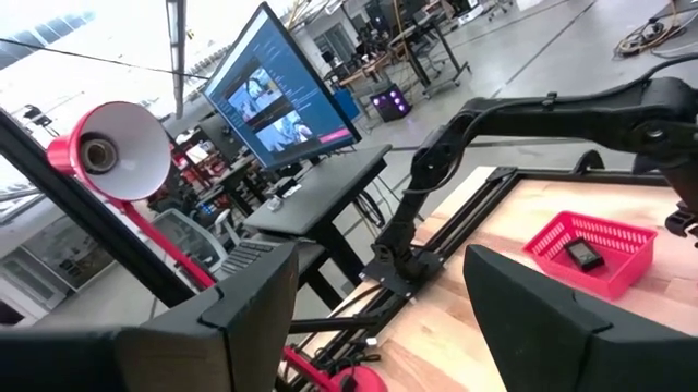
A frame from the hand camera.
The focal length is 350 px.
- point (211, 31) range from camera: 4.68m
- point (602, 43) range from camera: 3.38m
- point (407, 230) range from camera: 0.71m
- point (309, 124) range from camera: 1.10m
- point (394, 114) range from camera: 5.64m
- point (488, 34) range from camera: 5.71m
- measured depth of point (46, 78): 3.67m
- d(point (488, 34), point (211, 31)): 4.25m
